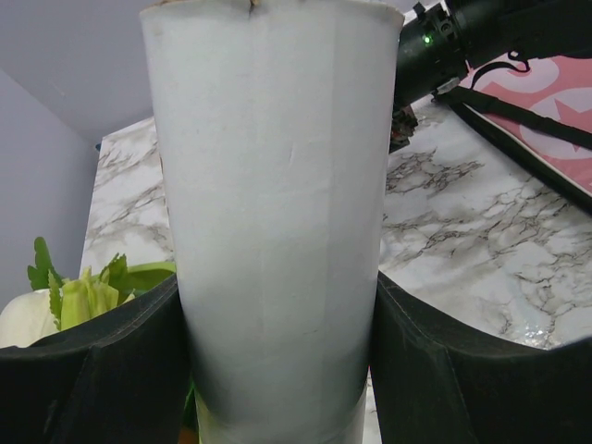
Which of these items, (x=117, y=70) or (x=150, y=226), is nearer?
(x=150, y=226)

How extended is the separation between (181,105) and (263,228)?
0.100 feet

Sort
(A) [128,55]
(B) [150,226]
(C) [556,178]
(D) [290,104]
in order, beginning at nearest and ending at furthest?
(D) [290,104], (C) [556,178], (B) [150,226], (A) [128,55]

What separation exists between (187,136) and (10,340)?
0.292m

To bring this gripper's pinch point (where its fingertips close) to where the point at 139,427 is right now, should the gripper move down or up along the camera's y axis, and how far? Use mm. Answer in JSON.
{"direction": "down", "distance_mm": 29}

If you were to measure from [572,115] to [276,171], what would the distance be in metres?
0.432

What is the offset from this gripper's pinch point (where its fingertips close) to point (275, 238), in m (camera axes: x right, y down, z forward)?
(0.001, -0.016, -0.070)

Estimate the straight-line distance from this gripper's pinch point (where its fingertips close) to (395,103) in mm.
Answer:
200

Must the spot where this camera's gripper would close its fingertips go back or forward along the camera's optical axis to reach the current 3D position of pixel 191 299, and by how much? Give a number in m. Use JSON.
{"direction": "back", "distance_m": 0.055}

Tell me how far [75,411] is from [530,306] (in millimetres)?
359

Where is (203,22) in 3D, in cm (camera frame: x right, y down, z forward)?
(-1.8, -3.8, 6.6)

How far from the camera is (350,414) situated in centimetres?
11.1

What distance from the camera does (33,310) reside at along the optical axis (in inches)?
10.79

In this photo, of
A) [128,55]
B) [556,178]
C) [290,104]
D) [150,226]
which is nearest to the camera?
[290,104]

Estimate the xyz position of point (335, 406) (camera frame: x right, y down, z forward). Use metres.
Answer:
(0.010, 0.051, 0.101)

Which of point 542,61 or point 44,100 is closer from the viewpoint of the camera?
point 542,61

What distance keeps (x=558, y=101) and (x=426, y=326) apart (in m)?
0.424

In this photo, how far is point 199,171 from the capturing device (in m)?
0.078

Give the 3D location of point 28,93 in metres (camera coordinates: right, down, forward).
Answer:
(-0.436, -0.214, 0.578)

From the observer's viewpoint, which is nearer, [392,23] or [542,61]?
[392,23]

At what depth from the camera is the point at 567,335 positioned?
302 mm

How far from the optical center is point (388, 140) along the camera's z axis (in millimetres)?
90

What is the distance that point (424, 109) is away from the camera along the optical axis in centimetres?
46.8

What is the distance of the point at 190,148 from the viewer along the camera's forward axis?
0.077 meters

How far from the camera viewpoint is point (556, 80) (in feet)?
1.309

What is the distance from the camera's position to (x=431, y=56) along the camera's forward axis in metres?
0.263

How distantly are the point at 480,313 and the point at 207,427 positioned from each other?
0.967ft
